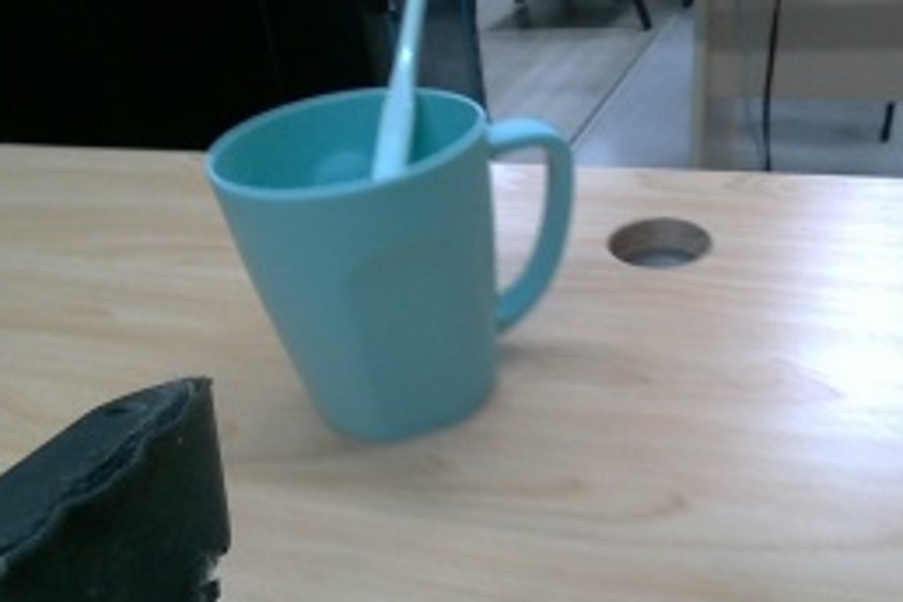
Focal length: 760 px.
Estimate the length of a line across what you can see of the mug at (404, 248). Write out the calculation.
Actual size: about 11.5 cm
Endpoints: (265, 307), (572, 179)
Apparent size = sqrt((572 - 265)^2 + (307 - 179)^2) = 333 px
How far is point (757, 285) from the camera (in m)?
0.331
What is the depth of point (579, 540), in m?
0.229
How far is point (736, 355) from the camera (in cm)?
29.4
